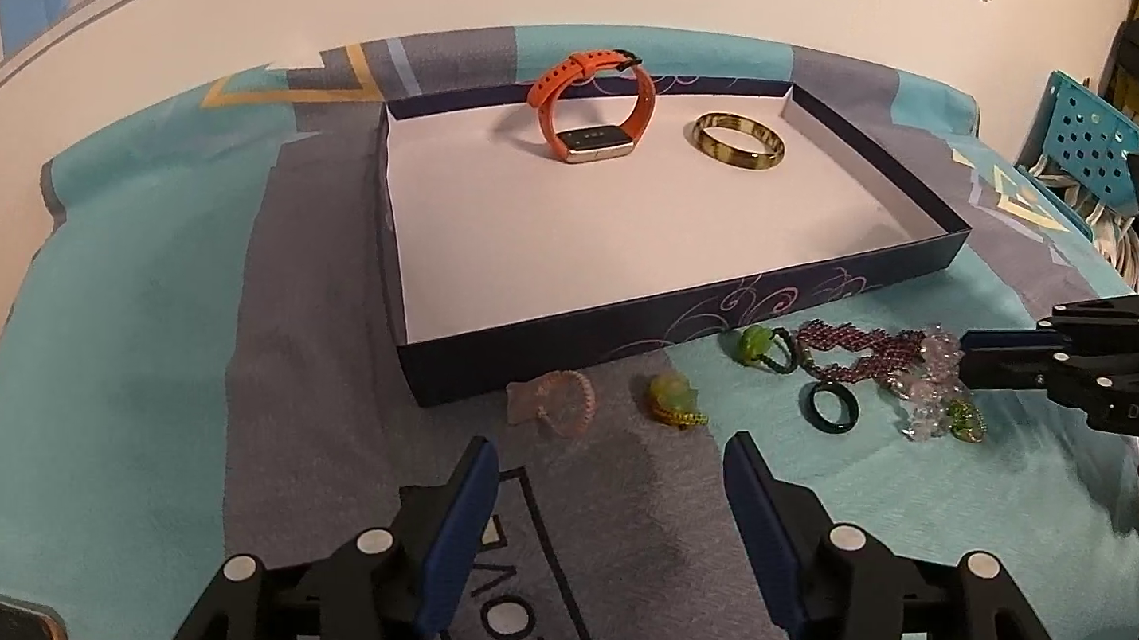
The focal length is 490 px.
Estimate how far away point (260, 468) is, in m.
0.126
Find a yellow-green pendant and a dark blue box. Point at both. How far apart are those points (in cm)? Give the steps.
Yellow-green pendant: pixel (673, 404), depth ≈ 15.6 cm
Dark blue box: pixel (645, 329), depth ≈ 16.7 cm
Difference across the image ≈ 2.6 cm
Depth difference = 16.7 − 15.6 = 1.1 cm
Total distance = √(difference across the image² + depth difference²) = √(2.6² + 1.1²) = 2.8 cm
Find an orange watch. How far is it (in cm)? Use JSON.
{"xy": [593, 113], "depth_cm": 29.1}
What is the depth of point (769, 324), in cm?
19.6
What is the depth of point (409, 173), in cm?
23.8
